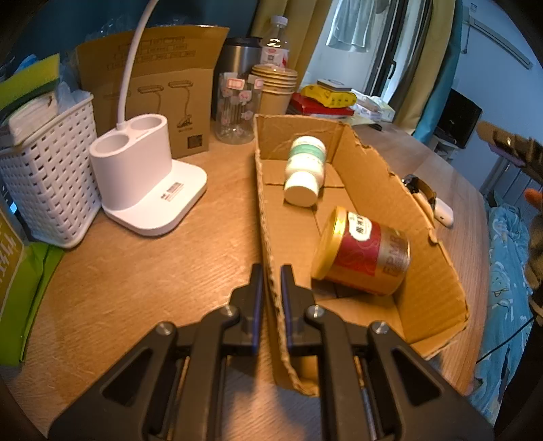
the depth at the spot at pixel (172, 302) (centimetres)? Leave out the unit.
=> 13.0
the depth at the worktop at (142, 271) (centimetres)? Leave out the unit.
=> 14.0
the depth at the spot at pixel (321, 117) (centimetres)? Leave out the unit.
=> 42.0
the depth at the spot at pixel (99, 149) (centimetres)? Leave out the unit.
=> 13.2
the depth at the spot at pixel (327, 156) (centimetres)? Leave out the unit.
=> 27.5
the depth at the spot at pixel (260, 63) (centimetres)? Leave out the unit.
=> 30.1
